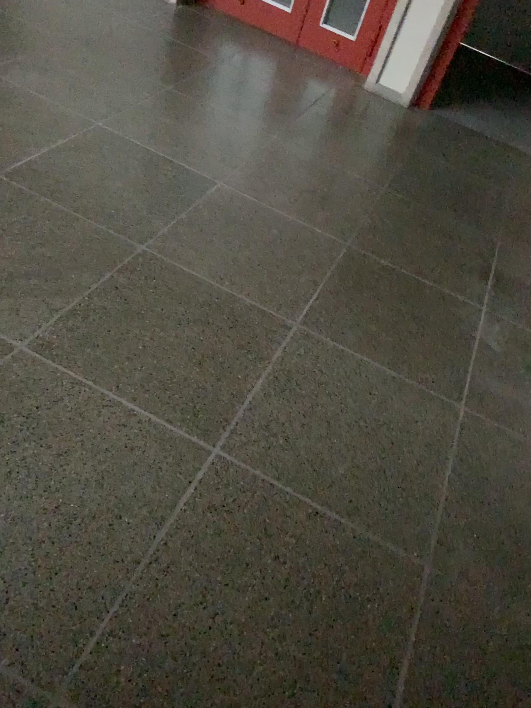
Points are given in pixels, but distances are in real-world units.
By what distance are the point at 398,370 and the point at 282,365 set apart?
46 cm

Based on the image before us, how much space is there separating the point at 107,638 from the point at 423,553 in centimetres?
88

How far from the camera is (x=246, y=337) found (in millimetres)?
2104

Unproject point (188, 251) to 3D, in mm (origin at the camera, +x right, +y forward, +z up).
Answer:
(-307, 2357, 381)

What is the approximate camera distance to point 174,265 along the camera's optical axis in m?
2.27

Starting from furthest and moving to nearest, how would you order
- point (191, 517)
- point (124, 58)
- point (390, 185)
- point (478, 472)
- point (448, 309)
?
point (124, 58)
point (390, 185)
point (448, 309)
point (478, 472)
point (191, 517)

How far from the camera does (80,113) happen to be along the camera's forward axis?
115 inches

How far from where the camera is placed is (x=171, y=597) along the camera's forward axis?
4.56 feet

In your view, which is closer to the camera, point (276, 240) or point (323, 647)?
point (323, 647)

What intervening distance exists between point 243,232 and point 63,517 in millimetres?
1503

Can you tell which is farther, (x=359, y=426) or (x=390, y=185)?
(x=390, y=185)

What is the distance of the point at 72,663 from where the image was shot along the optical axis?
124 centimetres

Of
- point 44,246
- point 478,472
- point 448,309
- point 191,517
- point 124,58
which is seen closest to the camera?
point 191,517

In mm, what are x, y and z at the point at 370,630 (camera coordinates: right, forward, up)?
(265, 1467, -710)

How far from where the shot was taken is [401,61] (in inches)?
160

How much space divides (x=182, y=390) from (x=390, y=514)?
73 cm

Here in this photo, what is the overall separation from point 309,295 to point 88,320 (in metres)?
0.88

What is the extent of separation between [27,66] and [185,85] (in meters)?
0.88

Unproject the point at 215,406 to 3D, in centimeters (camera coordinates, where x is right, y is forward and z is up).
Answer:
(-15, 183, -19)

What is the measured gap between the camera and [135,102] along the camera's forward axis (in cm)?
316

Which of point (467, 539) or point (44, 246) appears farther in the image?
point (44, 246)

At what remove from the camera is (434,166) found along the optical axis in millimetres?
3680

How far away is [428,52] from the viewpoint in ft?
13.0
